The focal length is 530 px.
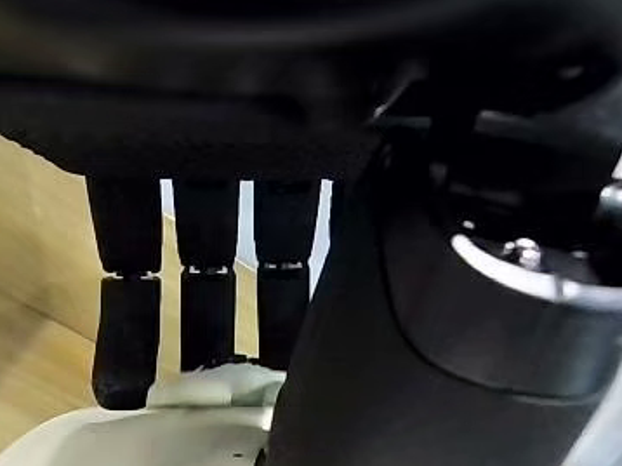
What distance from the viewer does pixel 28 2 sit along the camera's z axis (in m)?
0.047

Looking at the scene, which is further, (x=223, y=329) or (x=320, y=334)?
(x=223, y=329)

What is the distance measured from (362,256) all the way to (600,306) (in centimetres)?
2.4

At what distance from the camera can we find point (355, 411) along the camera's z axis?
0.064 meters

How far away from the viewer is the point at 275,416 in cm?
8.0

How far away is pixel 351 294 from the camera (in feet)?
0.204

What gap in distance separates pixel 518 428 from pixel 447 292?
2.0 centimetres

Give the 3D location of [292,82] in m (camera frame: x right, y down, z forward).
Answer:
(-0.002, -0.015, 0.054)

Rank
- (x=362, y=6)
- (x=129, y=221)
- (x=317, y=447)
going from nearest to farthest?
(x=362, y=6) < (x=317, y=447) < (x=129, y=221)

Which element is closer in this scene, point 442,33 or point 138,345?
point 442,33

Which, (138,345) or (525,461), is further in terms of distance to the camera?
(138,345)

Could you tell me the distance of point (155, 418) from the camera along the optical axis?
13.2 centimetres

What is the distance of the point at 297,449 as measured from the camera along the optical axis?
7.2cm

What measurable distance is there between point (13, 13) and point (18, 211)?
292 mm

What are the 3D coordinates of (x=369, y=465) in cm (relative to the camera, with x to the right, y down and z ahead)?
(0.7, 3.0, 6.6)

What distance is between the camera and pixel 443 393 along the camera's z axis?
0.194ft

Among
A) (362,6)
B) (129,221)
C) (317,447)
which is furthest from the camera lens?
(129,221)

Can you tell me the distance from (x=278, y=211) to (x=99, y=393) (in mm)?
75

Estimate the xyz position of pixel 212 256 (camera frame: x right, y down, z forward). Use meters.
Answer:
(-0.032, 0.008, 0.167)

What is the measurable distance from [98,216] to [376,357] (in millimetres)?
103

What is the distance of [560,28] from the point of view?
0.170 feet

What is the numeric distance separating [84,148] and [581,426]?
3.12 inches

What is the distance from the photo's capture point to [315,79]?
0.054 meters
